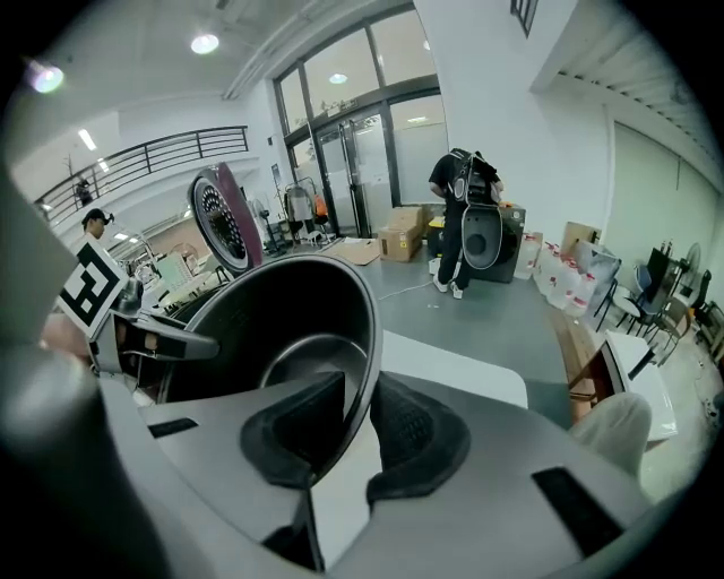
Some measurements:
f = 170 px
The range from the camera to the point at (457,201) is 3.6 feet.
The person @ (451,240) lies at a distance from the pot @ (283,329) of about 5.0 feet.
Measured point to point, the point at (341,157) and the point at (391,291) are 9.2 feet apart.
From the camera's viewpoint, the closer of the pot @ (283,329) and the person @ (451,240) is the pot.
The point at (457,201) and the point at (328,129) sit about 10.3 feet from each other.
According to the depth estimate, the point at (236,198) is 0.8 feet from the camera.
